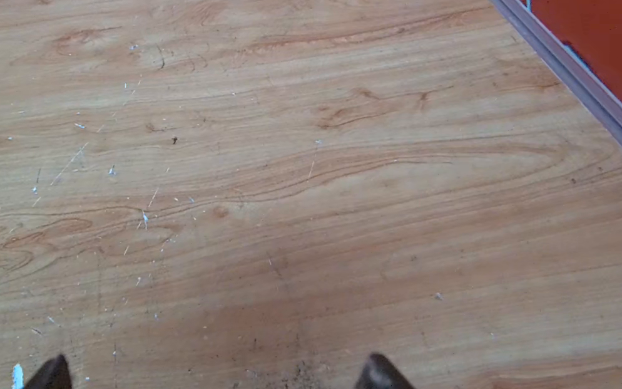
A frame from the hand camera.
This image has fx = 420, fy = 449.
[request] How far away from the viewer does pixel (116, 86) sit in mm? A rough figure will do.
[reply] 298 millimeters
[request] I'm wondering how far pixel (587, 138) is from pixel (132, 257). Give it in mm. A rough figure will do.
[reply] 301 millimeters
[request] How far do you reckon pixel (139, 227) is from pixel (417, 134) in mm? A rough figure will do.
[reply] 194 millimeters
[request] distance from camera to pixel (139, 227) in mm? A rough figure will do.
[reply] 245 millimeters
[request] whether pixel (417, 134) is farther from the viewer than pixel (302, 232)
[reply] yes
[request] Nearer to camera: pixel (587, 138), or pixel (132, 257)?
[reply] pixel (132, 257)
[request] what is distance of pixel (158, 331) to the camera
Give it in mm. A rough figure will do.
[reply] 219 millimeters
